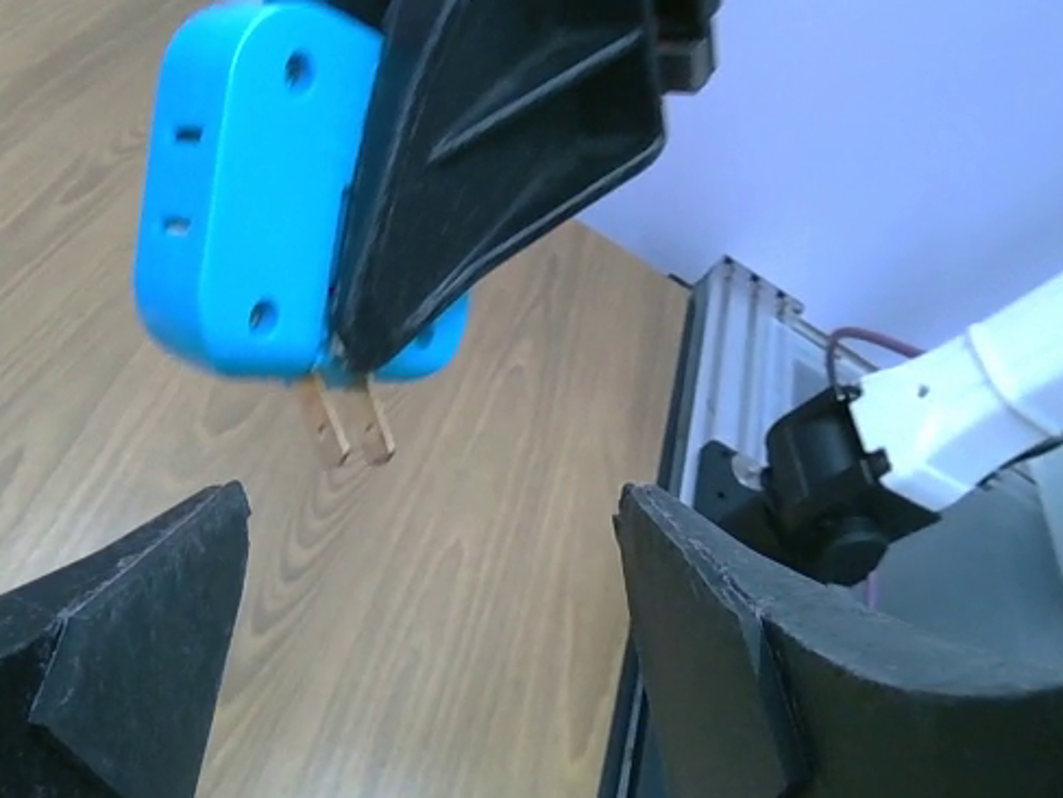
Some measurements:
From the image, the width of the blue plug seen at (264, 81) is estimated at three centimetres.
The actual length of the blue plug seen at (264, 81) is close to five centimetres.
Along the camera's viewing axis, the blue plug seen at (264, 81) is twelve centimetres out.
